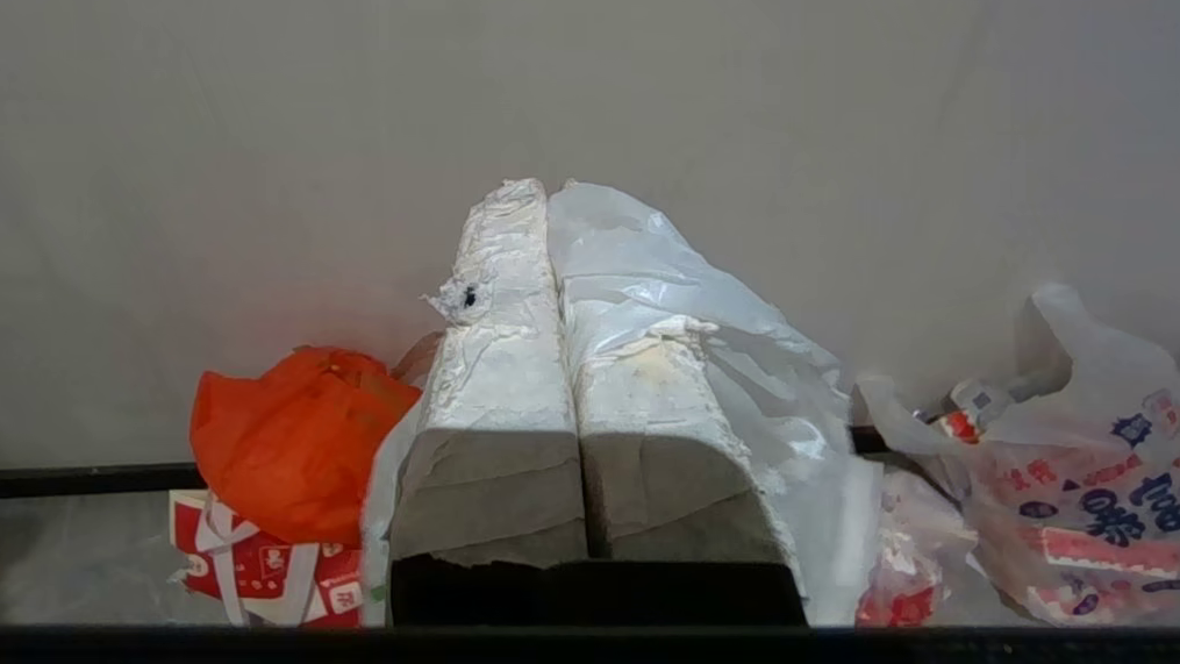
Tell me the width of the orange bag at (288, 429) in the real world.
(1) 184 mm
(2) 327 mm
1

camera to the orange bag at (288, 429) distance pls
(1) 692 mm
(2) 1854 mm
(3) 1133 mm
1

